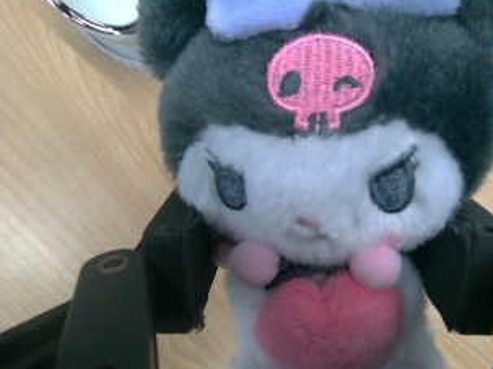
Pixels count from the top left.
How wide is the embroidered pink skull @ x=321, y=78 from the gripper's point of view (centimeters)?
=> About 1.6cm.
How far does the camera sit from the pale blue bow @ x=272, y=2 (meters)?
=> About 0.060m.
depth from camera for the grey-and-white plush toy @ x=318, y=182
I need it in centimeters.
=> About 6.7cm.
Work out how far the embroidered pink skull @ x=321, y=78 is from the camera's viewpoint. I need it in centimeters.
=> About 6.2cm.
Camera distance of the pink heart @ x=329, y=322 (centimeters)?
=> About 7.0cm.
